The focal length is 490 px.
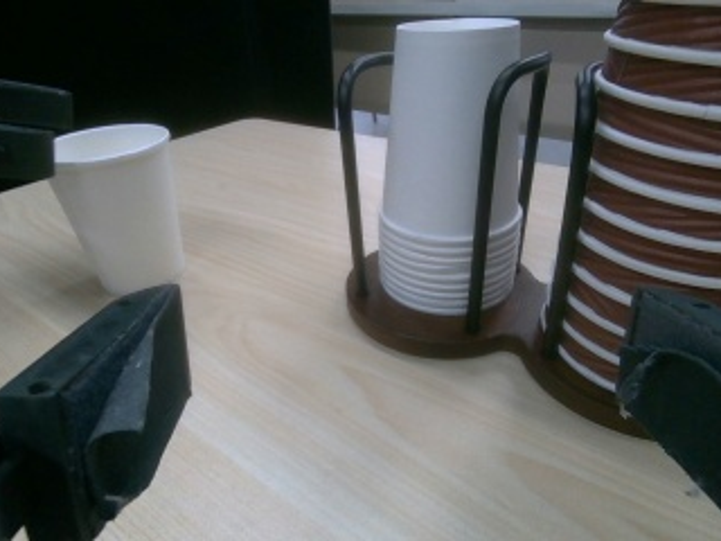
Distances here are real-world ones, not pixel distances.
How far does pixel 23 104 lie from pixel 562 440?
35.5 centimetres

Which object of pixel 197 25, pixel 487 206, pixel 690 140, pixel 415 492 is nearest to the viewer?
pixel 690 140

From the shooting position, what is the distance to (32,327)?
28.3cm

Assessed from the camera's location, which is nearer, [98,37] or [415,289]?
[415,289]

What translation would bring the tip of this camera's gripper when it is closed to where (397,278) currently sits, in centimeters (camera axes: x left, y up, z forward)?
(-1.2, 0.3, 14.5)

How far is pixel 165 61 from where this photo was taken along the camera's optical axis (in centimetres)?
132.5

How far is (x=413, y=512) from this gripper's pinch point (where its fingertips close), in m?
0.103

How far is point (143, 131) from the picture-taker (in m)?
0.316

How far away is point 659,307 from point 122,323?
0.285ft

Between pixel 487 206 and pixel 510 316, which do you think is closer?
pixel 487 206

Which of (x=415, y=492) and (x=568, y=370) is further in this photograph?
(x=568, y=370)

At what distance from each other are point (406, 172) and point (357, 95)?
1818mm

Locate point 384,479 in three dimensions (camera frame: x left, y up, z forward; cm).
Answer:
(-0.9, -8.0, 18.8)

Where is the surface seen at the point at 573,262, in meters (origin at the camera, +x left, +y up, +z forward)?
(-0.086, 0.003, 0.197)

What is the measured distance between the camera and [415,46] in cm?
20.5

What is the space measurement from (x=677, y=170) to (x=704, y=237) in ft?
0.079

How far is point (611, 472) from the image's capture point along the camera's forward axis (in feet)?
0.608

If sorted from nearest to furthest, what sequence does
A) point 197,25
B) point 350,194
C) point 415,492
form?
point 415,492 → point 350,194 → point 197,25

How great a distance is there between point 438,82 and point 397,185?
52 millimetres

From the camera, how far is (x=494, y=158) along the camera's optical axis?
0.651 ft

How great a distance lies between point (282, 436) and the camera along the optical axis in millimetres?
208

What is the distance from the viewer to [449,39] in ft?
0.646

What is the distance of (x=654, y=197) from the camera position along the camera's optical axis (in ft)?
0.529

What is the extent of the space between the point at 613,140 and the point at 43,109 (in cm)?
32.6

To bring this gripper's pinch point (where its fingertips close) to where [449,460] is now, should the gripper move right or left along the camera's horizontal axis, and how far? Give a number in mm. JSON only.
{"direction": "right", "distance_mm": 27}

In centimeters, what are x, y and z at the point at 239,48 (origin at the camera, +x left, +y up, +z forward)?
(35.5, 65.5, 144.0)

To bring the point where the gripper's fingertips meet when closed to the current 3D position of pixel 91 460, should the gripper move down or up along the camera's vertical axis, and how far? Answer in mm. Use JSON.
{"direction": "down", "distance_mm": 18}
